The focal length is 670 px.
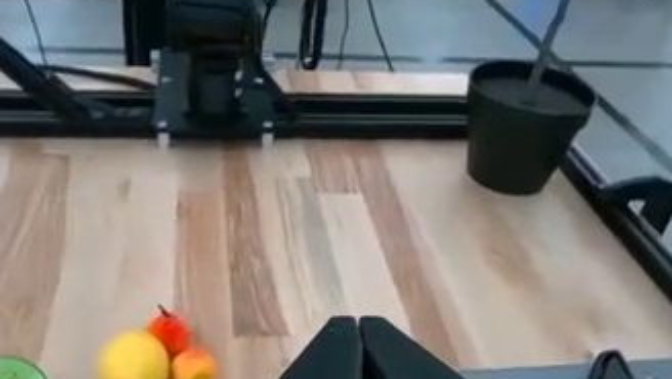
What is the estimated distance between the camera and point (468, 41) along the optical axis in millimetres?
3640

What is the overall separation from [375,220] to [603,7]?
14.282 ft

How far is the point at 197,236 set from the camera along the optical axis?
1.843 feet

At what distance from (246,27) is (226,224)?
0.194m

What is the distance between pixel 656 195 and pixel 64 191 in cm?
56.0

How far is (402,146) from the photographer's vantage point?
0.737m

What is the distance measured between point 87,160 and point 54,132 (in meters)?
0.061

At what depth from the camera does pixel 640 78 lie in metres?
3.446

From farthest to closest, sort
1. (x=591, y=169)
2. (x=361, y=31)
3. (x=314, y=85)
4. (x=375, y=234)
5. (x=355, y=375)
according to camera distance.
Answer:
1. (x=361, y=31)
2. (x=314, y=85)
3. (x=591, y=169)
4. (x=375, y=234)
5. (x=355, y=375)

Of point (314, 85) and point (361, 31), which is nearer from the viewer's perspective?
point (314, 85)

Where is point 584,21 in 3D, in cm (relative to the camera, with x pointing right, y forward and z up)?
(149.3, 416.2, 100.6)

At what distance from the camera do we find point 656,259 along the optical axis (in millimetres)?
588

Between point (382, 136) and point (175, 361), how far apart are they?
406 mm

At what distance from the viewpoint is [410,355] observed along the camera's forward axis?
86 mm

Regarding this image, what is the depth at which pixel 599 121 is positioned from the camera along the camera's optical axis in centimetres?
297.9

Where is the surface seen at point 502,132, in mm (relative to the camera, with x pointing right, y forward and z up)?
(156, 640, 53)

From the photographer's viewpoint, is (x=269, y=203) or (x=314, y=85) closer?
(x=269, y=203)

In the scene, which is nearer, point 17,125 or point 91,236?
point 91,236

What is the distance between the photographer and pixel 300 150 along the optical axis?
703mm

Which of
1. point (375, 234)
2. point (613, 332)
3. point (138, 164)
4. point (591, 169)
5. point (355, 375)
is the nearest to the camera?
point (355, 375)

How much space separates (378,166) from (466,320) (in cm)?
22.7

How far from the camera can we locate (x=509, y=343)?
19.64 inches

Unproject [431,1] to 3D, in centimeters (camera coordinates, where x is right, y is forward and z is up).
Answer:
(57.2, 416.0, 114.1)
